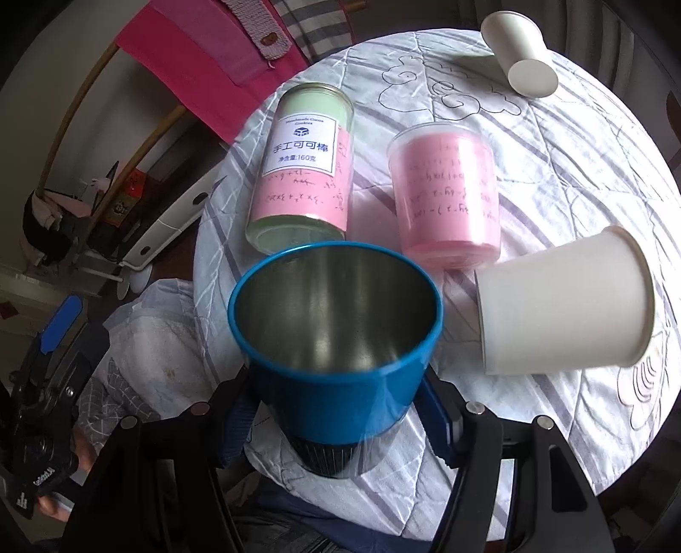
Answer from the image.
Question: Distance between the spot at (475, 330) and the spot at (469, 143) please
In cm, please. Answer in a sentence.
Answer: A straight line from the spot at (475, 330) to the spot at (469, 143) would be 10.7 cm long.

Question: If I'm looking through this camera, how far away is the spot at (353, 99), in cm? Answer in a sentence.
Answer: The distance from the camera to the spot at (353, 99) is 22.4 cm.

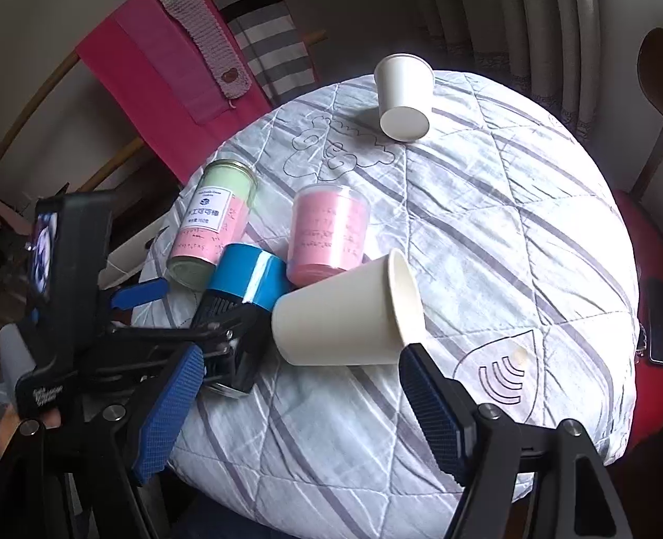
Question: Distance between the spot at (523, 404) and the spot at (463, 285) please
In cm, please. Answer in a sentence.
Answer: A straight line from the spot at (523, 404) to the spot at (463, 285) would be 10.0 cm long.

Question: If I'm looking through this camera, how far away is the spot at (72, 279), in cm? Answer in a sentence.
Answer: The distance from the camera to the spot at (72, 279) is 11.4 cm.

